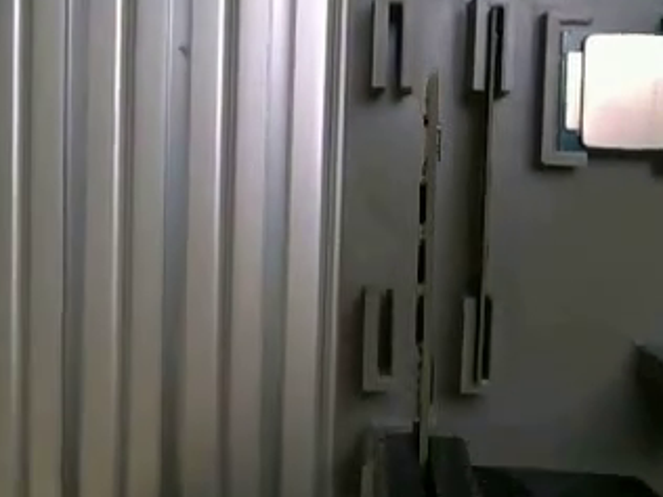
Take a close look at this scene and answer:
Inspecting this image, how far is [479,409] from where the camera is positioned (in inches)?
12.78

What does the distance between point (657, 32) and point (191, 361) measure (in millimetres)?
222

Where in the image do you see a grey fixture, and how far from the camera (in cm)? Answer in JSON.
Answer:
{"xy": [647, 254], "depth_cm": 31.9}

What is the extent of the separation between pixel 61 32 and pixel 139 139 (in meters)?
0.051

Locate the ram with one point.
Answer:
(426, 235)

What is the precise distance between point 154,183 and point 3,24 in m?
0.085

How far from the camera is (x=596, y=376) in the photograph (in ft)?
1.061

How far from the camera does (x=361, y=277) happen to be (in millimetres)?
324

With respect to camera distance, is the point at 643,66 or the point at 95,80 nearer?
the point at 643,66

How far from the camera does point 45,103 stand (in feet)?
1.058

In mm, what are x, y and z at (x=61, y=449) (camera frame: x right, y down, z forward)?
(-107, 80, 334)

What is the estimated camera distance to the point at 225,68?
322 mm

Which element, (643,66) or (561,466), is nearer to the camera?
(643,66)

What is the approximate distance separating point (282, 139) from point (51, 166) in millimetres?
91

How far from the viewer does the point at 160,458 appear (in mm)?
334

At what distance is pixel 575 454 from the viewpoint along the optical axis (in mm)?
326

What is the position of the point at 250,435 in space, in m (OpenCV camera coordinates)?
(-0.032, 0.074, 0.334)

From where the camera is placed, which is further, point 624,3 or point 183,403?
point 183,403

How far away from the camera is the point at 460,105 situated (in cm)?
31.4
